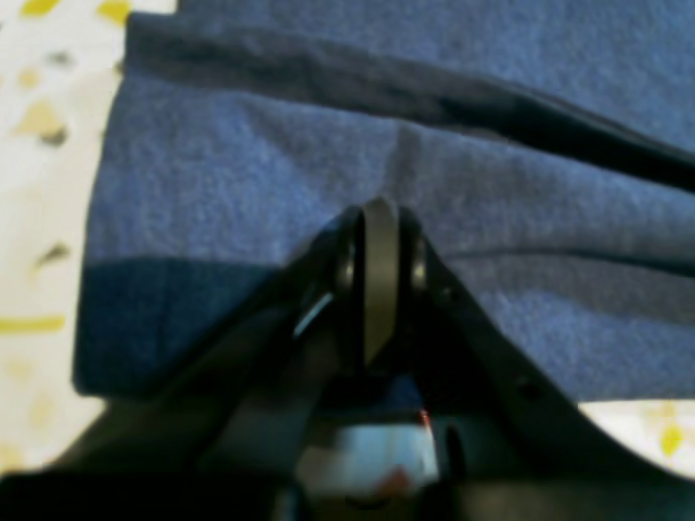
Q: Next, the distance between the spot at [439, 169] and the spot at [337, 162]. Use mm.
A: 33 millimeters
Q: What's the camera depth reading for the spot at [351, 184], in mm?
A: 127 millimeters
Q: Estimate depth: the spot at [447, 169]. Use mm.
A: 126 millimeters
Q: Next, the distance between the spot at [351, 184] and the spot at [616, 377]. Use mm.
A: 104 millimeters
Q: Say which is more distant from the camera: the spot at [383, 311] or the spot at [337, 162].
A: the spot at [337, 162]
Q: distance from camera to the spot at [439, 169], in mm?
A: 126 millimeters
Q: Compute the depth of the spot at [616, 377] in camera coordinates. Use mm.
A: 119 millimeters
Q: How far away from the viewer does the spot at [527, 230] sit, in mm?
A: 125 millimeters
